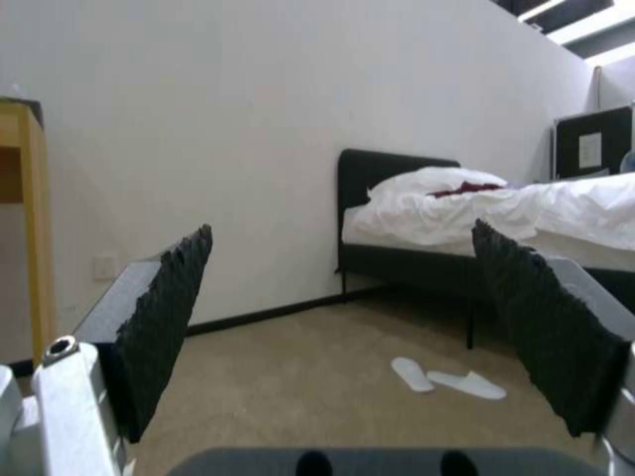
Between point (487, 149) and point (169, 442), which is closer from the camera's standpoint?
point (169, 442)

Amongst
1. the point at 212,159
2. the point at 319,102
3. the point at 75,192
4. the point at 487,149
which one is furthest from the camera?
the point at 487,149

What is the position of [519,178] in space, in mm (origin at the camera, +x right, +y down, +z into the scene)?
(2209, -514, 3535)

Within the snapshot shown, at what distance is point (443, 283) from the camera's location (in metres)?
1.581

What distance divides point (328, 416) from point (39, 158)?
123.9 centimetres

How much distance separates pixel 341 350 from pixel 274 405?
490 mm

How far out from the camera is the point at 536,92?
3.666m

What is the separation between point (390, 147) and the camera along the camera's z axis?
8.119 ft

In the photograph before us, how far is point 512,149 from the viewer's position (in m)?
3.414

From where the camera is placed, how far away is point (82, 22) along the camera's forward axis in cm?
141.8

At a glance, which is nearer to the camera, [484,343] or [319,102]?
[484,343]

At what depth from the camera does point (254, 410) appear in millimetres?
1068

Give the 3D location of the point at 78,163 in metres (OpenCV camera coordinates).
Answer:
(-1.089, -0.258, 1.424)

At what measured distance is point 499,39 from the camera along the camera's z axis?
3220 millimetres

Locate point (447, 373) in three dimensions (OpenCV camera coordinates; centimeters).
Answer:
(50.7, 39.9, 127.3)

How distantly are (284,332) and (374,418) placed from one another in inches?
32.47

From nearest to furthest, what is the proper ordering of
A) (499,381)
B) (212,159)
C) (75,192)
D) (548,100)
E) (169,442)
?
(169,442)
(499,381)
(75,192)
(212,159)
(548,100)

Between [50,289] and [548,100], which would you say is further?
[548,100]

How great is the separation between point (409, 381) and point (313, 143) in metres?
1.319

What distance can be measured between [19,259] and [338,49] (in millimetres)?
1934

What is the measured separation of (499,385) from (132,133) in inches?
70.60

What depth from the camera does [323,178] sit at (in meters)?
2.176

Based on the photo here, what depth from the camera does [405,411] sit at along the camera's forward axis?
1.044m
